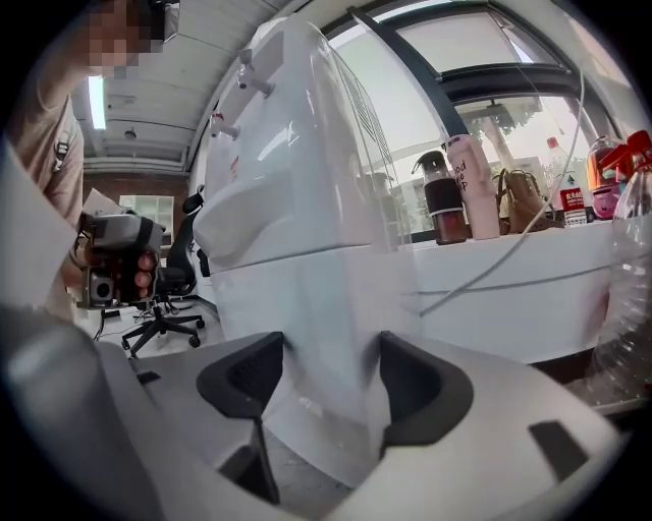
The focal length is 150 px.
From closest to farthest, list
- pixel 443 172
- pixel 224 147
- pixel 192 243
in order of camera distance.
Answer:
pixel 224 147 → pixel 443 172 → pixel 192 243

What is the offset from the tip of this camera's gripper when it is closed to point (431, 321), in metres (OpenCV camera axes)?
(0.226, 0.079, 0.180)

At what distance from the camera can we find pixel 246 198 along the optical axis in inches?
3.61

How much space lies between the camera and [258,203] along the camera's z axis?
0.10 metres

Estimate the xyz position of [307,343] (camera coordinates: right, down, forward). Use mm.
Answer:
(-14, 52, 89)

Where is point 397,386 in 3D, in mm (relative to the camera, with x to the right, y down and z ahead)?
(37, 68, 66)

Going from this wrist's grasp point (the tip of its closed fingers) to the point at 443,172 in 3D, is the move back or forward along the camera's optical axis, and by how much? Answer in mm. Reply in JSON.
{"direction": "forward", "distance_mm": 199}

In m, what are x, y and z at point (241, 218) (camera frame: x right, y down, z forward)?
(-0.061, -0.029, 0.098)

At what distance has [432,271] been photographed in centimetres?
28.0

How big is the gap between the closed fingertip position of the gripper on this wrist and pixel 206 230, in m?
0.12

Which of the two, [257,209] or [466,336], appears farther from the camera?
[466,336]

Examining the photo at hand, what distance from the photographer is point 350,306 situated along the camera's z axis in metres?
0.08

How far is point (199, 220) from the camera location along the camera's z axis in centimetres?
10.7

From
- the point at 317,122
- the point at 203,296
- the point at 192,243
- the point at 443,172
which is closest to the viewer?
the point at 317,122

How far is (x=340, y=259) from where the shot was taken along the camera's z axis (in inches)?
2.96

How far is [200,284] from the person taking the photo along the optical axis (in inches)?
70.11

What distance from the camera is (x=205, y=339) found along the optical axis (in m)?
0.78

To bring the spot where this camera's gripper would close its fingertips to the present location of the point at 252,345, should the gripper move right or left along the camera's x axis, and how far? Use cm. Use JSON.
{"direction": "left", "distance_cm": 3.2}

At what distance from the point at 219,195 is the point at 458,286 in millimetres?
382

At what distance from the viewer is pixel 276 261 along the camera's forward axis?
0.315 feet

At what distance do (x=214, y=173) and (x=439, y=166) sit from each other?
0.52 meters

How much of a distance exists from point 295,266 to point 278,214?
0.116ft

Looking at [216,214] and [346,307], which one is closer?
[346,307]

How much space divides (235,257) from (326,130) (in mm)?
116

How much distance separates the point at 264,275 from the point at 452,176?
457 millimetres

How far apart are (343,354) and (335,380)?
0.89 inches

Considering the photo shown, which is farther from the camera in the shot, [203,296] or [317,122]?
[203,296]
